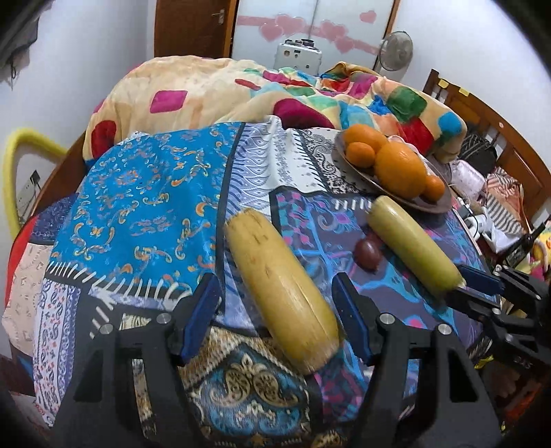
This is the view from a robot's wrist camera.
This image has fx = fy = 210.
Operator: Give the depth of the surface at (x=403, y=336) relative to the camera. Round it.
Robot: 6 cm
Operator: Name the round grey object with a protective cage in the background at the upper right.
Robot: It is an electric fan.
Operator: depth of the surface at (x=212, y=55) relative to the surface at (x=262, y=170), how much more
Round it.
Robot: 158 cm
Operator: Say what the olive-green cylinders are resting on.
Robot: On the patterned cloth.
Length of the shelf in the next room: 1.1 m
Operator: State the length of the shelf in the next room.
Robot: The shelf in the next room is 1.1 m long.
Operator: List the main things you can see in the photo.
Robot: There is a patterned cloth, two olive-green cylinders, a dish of orange fruit, a colourful blanket, a fan and black gripper parts.
